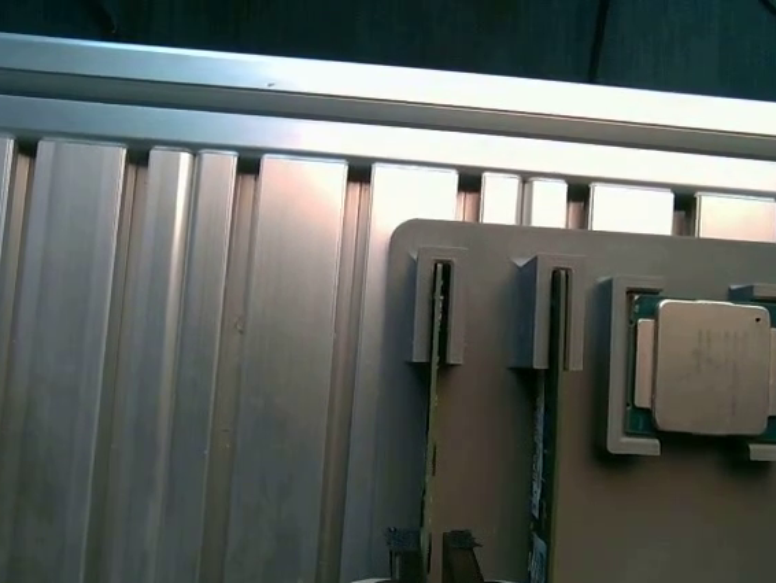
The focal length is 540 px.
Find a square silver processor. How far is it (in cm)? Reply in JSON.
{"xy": [713, 343], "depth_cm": 17.3}
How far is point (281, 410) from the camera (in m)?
0.189
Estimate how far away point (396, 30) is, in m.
1.066
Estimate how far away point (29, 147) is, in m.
0.193
